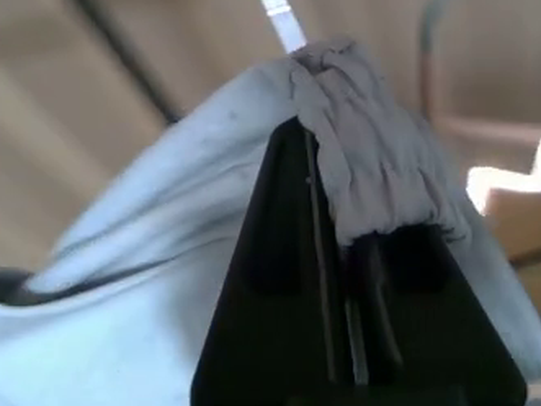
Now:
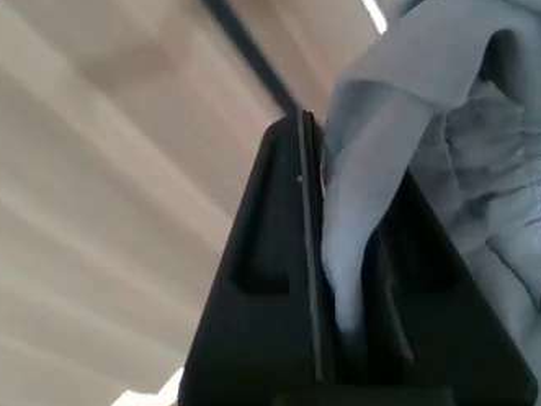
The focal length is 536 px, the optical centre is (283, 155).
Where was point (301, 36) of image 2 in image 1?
[205, 29]
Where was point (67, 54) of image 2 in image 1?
out of view
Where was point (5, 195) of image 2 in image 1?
out of view
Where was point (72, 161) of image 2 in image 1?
out of view
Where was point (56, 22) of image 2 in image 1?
out of view
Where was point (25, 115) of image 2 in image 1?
out of view
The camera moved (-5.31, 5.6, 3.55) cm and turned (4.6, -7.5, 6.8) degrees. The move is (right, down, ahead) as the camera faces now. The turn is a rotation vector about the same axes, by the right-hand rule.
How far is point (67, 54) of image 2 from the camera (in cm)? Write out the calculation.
In image 1: out of view, so can't triangulate
Depth ≈ 68.2 cm
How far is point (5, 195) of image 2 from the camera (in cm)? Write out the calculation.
In image 1: out of view, so can't triangulate
Depth ≈ 81.7 cm
